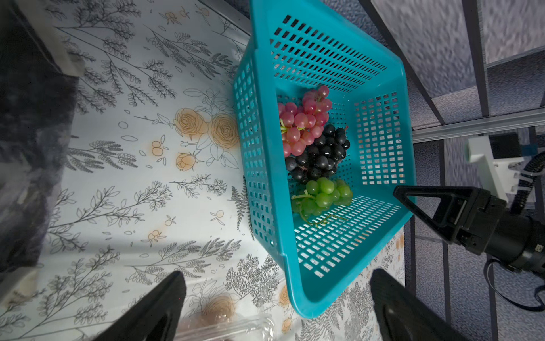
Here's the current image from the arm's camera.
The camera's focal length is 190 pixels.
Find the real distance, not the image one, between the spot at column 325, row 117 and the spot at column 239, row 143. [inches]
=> 5.4 inches
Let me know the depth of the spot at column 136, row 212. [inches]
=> 6.7 inches
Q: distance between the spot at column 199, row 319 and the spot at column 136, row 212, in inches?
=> 4.8 inches
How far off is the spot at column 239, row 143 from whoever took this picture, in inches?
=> 9.4 inches
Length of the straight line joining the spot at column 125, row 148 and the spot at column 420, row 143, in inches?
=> 32.8 inches
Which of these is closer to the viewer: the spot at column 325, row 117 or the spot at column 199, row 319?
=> the spot at column 199, row 319
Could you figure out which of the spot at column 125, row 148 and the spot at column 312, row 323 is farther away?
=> the spot at column 312, row 323
